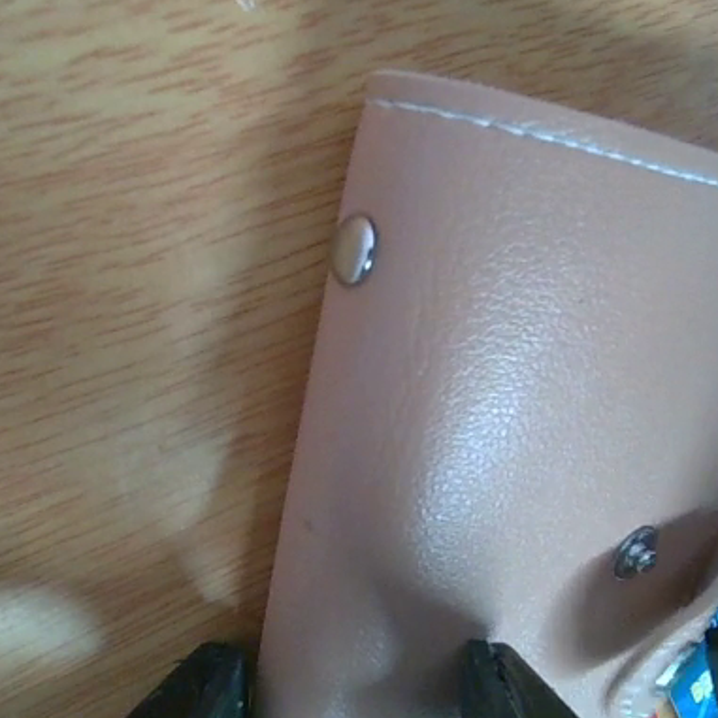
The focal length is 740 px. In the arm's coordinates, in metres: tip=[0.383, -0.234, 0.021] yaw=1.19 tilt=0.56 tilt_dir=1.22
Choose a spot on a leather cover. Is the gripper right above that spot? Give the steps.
Leather cover: pixel (562, 360)
Where the gripper would land: (353, 681)
Offset right in the picture ≈ 0.019 m
Offset up in the picture ≈ 0.044 m
Picture right, in the arm's axes = (cos(yaw), sin(yaw)) = (cos(1.19), sin(1.19)) = (0.372, 0.928)
Picture up, in the arm's axes = (-sin(yaw), cos(yaw)) = (-0.928, 0.372)
Move = offset right × picture right + offset up × picture up = 0.019 × (0.372, 0.928) + 0.044 × (-0.928, 0.372) = (-0.034, 0.034) m
Goal = tip + move = (0.383, -0.234) + (-0.034, 0.034) = (0.349, -0.200) m
Distance to move = √((-0.034)² + 0.034²) = 0.048 m
Lined up (within 0.02 m)? 0.048 ≥ 0.02, so no
